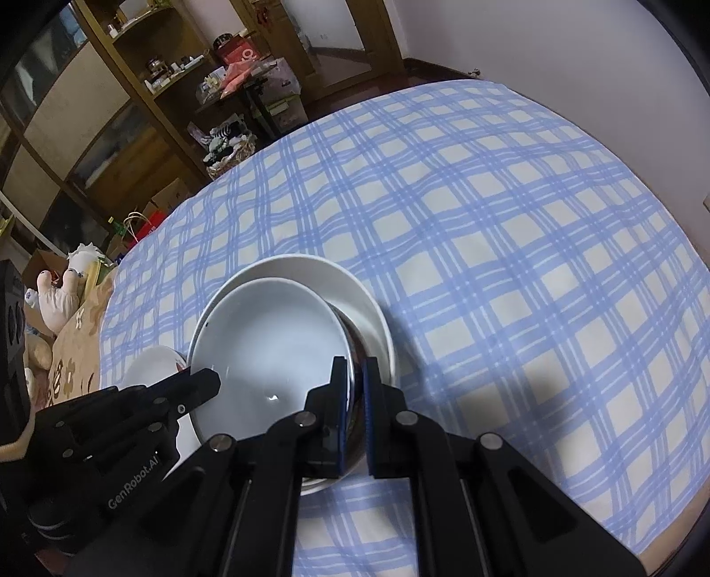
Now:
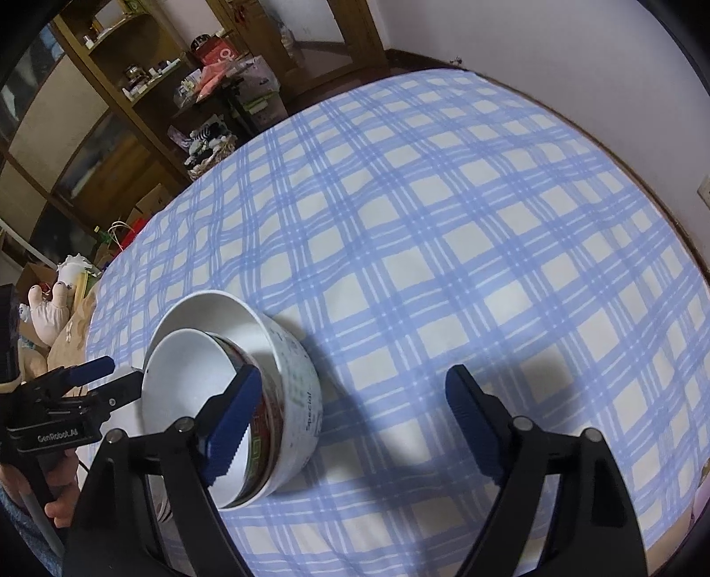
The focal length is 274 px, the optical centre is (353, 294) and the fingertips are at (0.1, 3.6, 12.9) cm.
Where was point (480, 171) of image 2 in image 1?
[525, 171]
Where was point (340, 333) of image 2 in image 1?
[417, 306]
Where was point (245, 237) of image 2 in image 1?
[299, 219]
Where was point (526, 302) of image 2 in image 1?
[574, 282]
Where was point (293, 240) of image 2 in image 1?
[356, 222]
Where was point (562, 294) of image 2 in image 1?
[601, 276]
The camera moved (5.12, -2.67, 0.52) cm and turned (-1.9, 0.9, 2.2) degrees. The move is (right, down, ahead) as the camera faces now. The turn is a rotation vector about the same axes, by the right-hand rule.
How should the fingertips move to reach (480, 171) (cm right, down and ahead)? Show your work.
Match in image 1: (525, 171)
Lens distortion: too large to triangulate
Depth by eye ~ 20.9 cm
Right of the camera ~ 11.4 cm
Down from the camera ~ -11.1 cm
From the fingertips = (right, down, depth) - fingertips = (11.4, -11.1, 20.9) - (0.1, 3.6, 12.9) = (11.3, -14.7, 8.0) cm
Would the fingertips close on that exact spot? no
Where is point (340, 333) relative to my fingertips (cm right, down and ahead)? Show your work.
Match in image 1: (417, 306)
Lens distortion: small
Corrected for the turn = (417, 306) rotated by (1.9, -0.9, -2.2) degrees = (413, 295)
Disparity in x = 413 - 340 = 73 px
Pixels from centre = 413 - 353 = 60 px
Depth = (focal length * move right - pixels from centre * move ahead) / disparity = (274 * 5.12 - 60 * 0.52) / 73 = (1402.88 - 31.2) / 73 = 1371.68 / 73 = 18.8 cm
Right of the camera = (x - centre x) * depth / focal length = (340 - 353) * 18.8 / 274 = -0.9 cm
Down from the camera = (y - centre y) * depth / focal length = (333 - 294) * 18.8 / 274 = 2.7 cm
From the fingertips = (right, down, depth) - fingertips = (-0.9, 2.7, 18.8) - (0.1, 3.6, 12.9) = (-1.0, -0.9, 5.9) cm
Would the fingertips close on that exact spot? no
